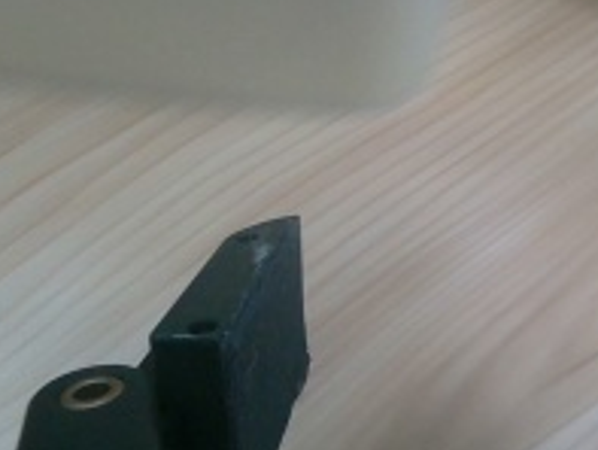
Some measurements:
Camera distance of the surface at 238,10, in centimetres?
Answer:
16.3 centimetres
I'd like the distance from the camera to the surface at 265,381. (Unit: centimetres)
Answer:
8.6 centimetres
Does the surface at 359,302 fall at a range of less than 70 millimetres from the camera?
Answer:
no
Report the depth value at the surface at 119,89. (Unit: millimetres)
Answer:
191 millimetres
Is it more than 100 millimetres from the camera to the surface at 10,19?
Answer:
yes
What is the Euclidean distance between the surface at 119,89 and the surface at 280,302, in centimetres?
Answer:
11.7 centimetres
